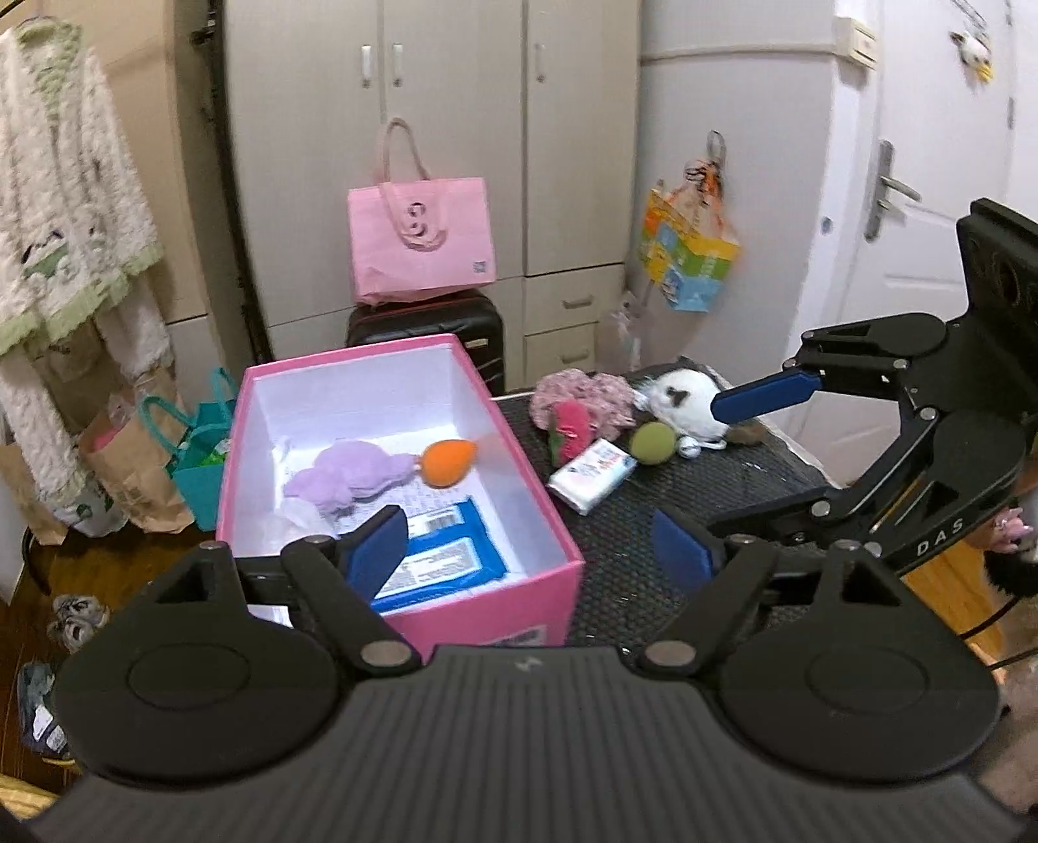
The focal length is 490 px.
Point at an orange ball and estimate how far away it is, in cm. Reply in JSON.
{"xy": [445, 460], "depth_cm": 42.5}
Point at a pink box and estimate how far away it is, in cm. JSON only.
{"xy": [401, 393], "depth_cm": 47.3}
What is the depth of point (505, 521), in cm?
36.9
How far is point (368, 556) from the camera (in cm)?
11.3
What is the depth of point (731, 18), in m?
0.756
